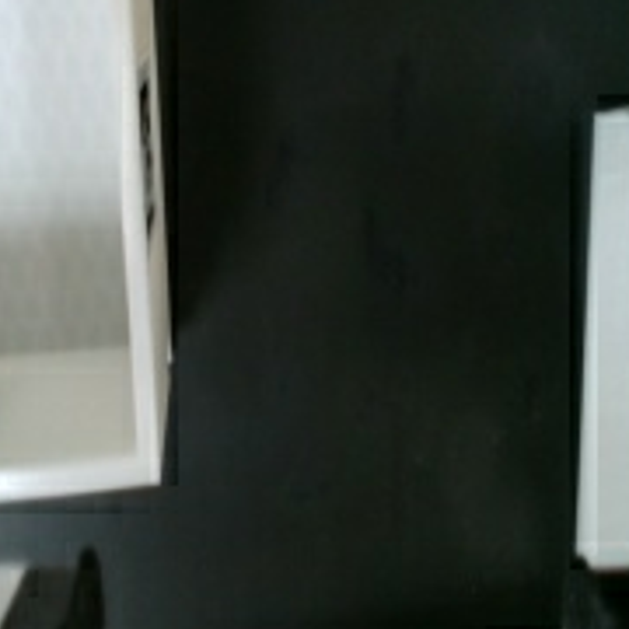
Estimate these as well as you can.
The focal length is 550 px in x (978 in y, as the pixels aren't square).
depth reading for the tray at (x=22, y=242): 16.1cm
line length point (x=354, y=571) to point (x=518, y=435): 6.6cm
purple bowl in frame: no
